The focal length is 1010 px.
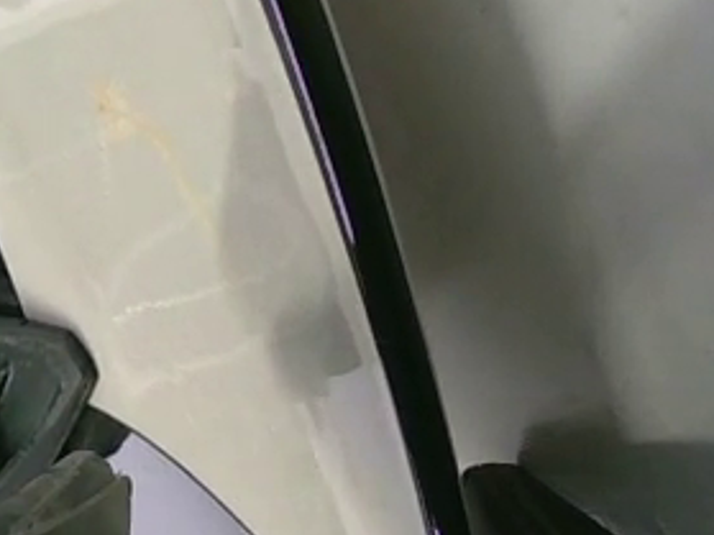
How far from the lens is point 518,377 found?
0.121 metres

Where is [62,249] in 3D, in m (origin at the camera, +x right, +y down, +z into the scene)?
(-0.069, -0.004, 0.235)

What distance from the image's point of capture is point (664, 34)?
69 mm

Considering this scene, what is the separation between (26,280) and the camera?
274 mm

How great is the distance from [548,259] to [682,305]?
18 millimetres

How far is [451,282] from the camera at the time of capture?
0.123 metres

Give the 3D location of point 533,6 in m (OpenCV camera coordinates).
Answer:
(0.013, -0.020, 0.080)

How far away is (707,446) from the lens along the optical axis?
9.2 cm

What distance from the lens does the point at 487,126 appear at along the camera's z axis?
0.314ft

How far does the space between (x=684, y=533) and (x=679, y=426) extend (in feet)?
0.057

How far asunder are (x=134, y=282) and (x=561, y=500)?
0.116 metres

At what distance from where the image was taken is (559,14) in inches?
3.05

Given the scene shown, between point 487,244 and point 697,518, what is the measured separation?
0.115ft

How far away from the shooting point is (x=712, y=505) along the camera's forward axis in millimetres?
97

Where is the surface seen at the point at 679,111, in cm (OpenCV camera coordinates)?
(2.2, -1.1, 7.2)

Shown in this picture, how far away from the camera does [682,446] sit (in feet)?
0.316

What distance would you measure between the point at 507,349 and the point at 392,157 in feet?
0.086
